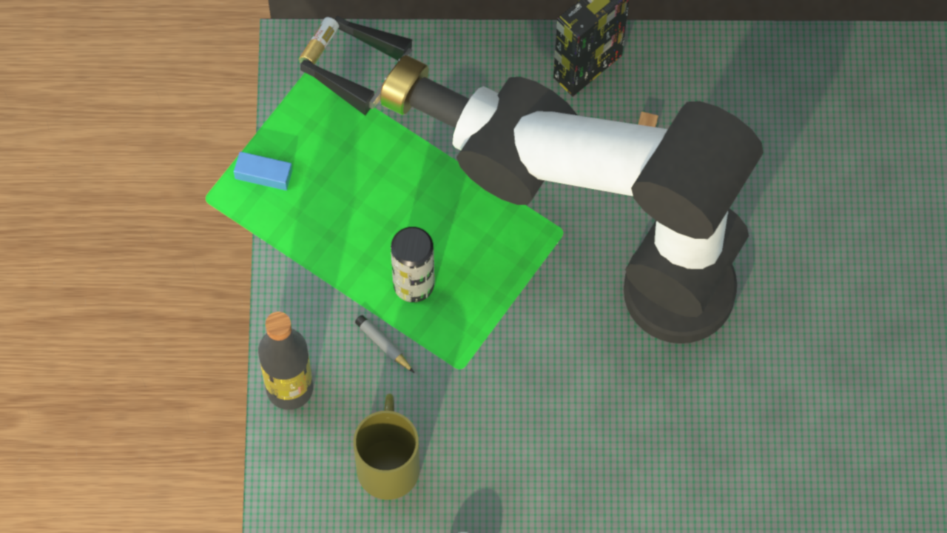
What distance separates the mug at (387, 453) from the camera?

About 3.41 m from the camera.

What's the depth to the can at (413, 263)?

I'd estimate 3.37 m.

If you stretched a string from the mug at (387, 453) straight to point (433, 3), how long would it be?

They're about 0.80 m apart.

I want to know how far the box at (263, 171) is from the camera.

The camera is 3.53 m from the box at (263, 171).

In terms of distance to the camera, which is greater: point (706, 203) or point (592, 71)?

Point (592, 71) sits farther back.

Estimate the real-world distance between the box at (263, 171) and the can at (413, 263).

I get 0.28 m.

